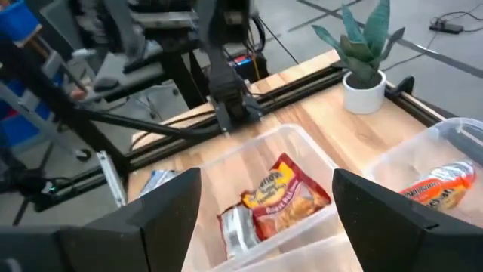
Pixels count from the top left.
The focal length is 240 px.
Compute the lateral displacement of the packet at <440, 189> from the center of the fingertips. Right: 25.4 cm
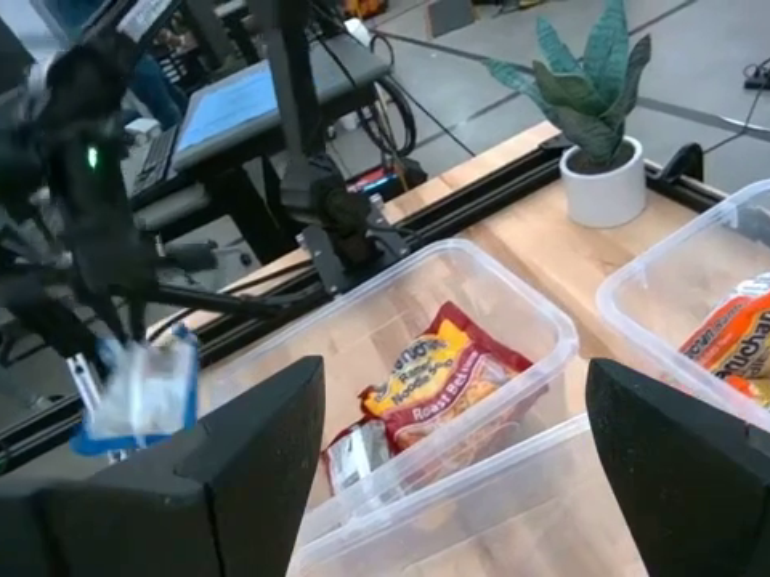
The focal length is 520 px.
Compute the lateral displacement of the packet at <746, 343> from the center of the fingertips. Right: 21.7 cm
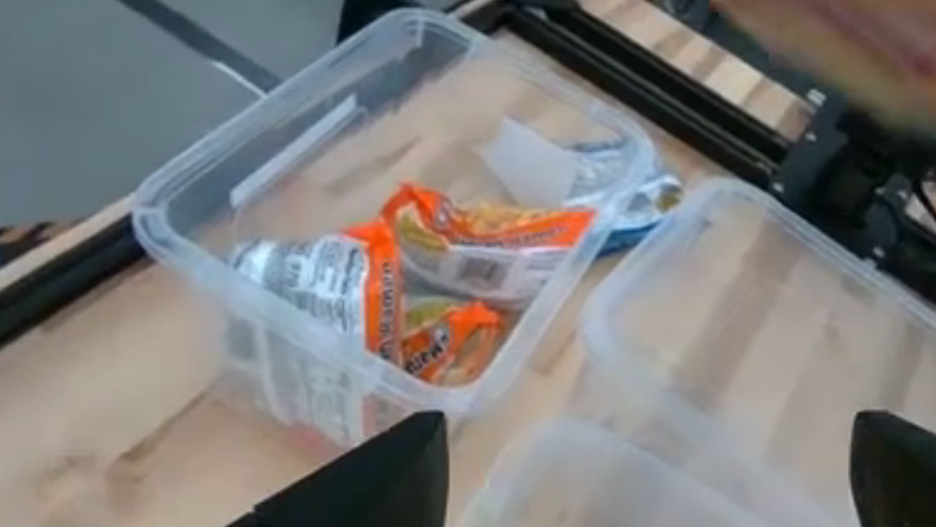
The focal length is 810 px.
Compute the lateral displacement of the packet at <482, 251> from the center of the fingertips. Left: 6.7 cm
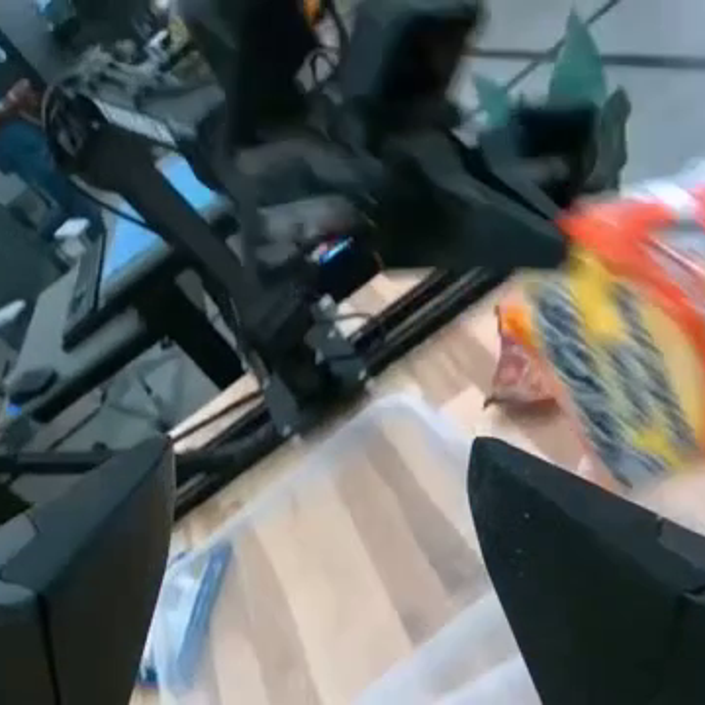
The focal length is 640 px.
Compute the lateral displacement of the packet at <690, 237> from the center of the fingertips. Right: 13.6 cm
